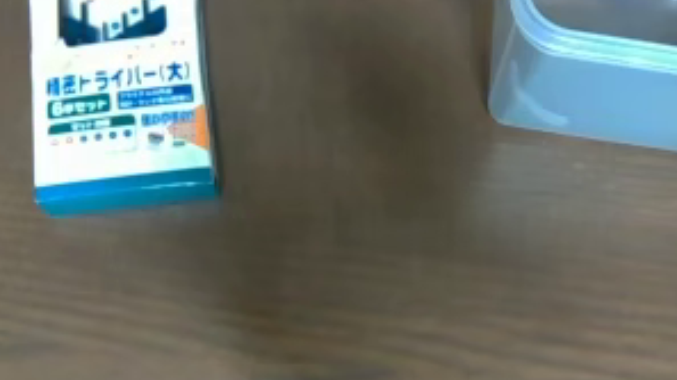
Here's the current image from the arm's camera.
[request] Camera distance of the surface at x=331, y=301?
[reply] Around 32.0 cm.
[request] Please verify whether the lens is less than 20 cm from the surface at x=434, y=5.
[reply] No.
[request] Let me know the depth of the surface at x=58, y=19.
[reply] Around 34.0 cm.
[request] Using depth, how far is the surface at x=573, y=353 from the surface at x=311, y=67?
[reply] Around 17.7 cm.
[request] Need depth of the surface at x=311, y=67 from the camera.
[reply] Around 35.7 cm.
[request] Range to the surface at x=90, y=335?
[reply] Around 31.3 cm.
